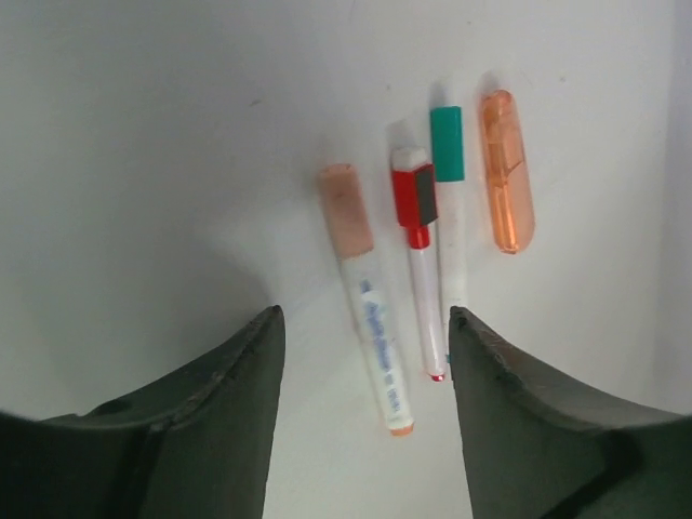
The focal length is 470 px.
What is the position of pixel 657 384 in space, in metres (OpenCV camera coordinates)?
(0.476, 0.191, 0.676)

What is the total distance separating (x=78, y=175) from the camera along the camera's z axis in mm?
109

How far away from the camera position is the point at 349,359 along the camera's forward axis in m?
0.183

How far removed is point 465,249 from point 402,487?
12.1 centimetres

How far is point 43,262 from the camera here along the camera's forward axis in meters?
0.107

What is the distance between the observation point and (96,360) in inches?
4.66

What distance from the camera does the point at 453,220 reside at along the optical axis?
206mm

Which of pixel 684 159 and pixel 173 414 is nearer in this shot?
pixel 173 414

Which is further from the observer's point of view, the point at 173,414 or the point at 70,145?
the point at 70,145

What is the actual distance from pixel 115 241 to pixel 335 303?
7.9 centimetres

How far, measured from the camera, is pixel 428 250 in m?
0.199

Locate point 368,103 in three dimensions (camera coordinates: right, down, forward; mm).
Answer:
(8, -56, 166)

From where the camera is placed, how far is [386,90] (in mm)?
171

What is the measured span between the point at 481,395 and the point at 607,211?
0.338 meters

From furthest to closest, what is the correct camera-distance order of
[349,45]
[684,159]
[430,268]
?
[684,159], [430,268], [349,45]

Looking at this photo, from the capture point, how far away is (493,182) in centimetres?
22.8

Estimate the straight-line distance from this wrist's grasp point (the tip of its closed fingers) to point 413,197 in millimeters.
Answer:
54

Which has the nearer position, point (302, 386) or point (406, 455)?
point (302, 386)

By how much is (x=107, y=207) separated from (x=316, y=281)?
2.81 inches

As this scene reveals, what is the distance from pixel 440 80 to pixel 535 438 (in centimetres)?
16.1

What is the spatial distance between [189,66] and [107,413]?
88 millimetres

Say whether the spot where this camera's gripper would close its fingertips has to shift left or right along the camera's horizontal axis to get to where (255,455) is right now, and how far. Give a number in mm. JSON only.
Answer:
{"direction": "left", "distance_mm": 28}

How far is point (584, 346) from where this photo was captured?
15.42 inches

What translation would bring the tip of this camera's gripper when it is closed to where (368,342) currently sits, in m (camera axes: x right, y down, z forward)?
(0.002, 0.015, 0.040)

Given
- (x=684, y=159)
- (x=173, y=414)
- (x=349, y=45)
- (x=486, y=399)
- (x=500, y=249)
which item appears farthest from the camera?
(x=684, y=159)

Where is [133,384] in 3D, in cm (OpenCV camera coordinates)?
(-5.6, 3.3, 12.6)

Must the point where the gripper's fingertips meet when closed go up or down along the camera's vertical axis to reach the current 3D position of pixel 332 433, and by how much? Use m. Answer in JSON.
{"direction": "down", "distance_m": 0.050}
